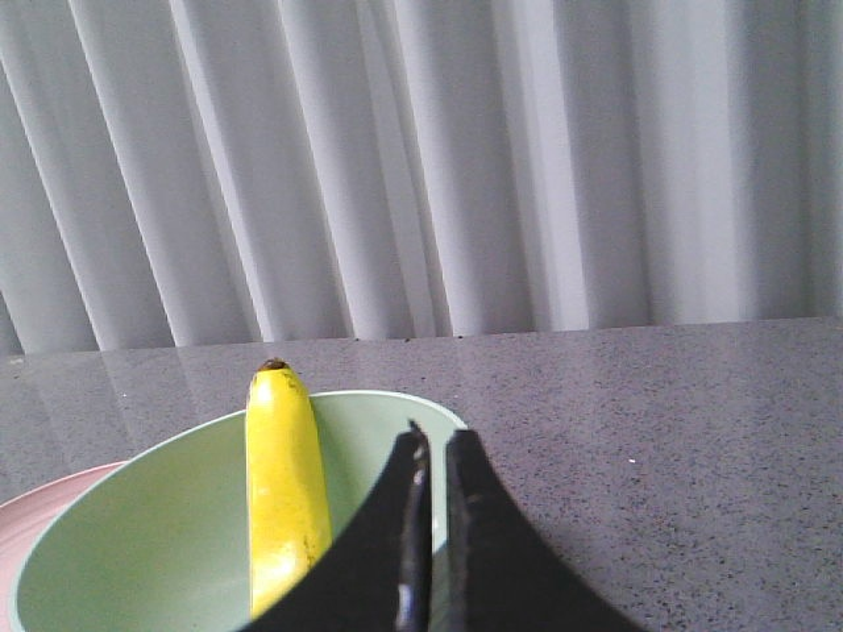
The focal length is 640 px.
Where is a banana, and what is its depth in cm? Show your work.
Position in the image: (287, 499)
Opposite edges: (248, 488), (324, 486)
Apparent size = √((324 − 248)² + (488 − 486)²) = 76 px
Actual size ≈ 3.9 cm
Distance = focal length × actual size ÷ apparent size = 640 × 3.9 ÷ 76 = 32.8 cm
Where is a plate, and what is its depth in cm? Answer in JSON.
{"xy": [28, 514], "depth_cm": 47.9}
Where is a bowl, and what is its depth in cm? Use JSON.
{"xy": [148, 553], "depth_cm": 33.0}
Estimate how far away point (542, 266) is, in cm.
69.4
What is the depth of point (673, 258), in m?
0.650
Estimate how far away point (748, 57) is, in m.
0.557
